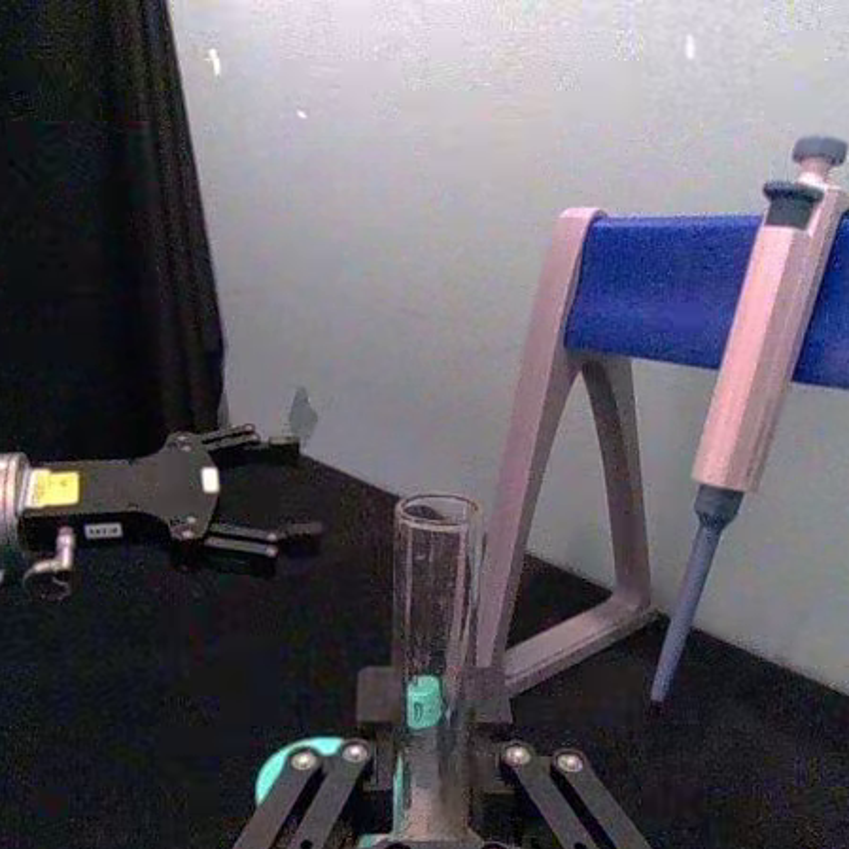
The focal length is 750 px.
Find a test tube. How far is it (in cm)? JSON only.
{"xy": [435, 556], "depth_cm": 13.1}
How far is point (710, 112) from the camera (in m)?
0.43
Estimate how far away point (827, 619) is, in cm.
43.6
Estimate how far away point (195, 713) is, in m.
0.43
